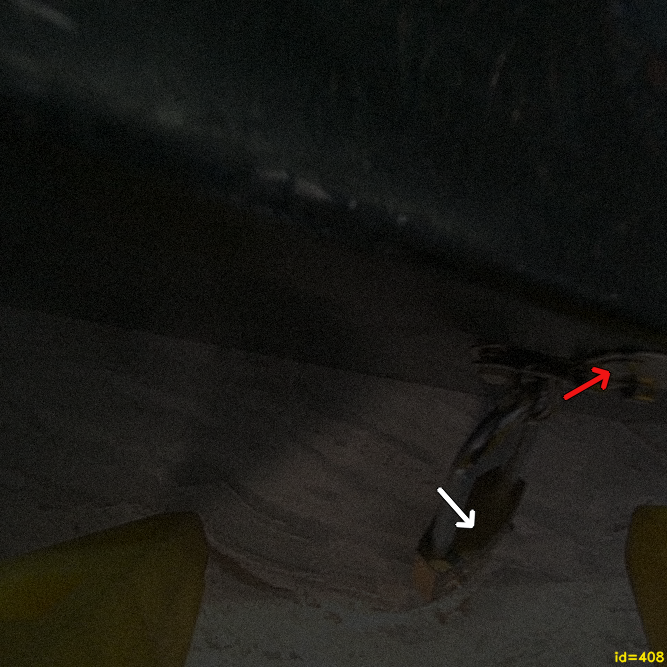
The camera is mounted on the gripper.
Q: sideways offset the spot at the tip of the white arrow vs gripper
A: 13 millimeters to the right.
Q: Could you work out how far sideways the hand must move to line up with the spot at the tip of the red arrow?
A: 24 millimeters to the right.
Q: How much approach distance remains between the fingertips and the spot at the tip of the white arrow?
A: ~19 millimeters.
